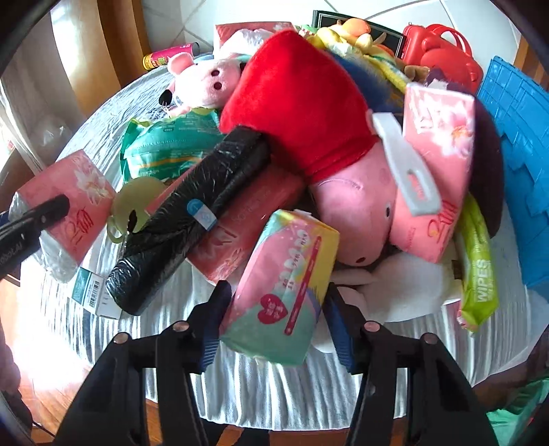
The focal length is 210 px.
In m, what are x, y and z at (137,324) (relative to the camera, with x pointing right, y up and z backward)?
(-0.127, -0.085, -0.151)

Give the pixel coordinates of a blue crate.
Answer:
[515, 172]

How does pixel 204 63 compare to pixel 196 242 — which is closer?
pixel 196 242

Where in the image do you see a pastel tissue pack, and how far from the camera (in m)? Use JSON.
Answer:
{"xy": [292, 268], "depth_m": 0.104}

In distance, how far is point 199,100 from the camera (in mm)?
167

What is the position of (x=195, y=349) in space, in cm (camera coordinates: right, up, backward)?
(-3.1, -4.5, -6.9)

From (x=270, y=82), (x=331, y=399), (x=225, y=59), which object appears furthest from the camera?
(x=225, y=59)

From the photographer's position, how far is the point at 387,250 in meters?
0.153

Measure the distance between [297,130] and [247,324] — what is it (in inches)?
4.47

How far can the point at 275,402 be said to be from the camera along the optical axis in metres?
0.128

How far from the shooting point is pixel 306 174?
0.147m

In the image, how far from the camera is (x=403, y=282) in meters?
0.127

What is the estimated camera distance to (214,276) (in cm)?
13.5

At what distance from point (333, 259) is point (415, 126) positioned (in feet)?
0.296

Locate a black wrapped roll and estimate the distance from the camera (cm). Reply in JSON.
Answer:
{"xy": [192, 213], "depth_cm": 11.5}

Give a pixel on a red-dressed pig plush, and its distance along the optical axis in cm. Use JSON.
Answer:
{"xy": [309, 103], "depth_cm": 10.9}

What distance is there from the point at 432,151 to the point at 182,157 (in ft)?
0.703

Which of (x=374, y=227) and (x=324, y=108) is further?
(x=374, y=227)

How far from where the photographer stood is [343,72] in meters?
0.108

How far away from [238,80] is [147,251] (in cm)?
16.4

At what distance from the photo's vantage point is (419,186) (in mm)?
78
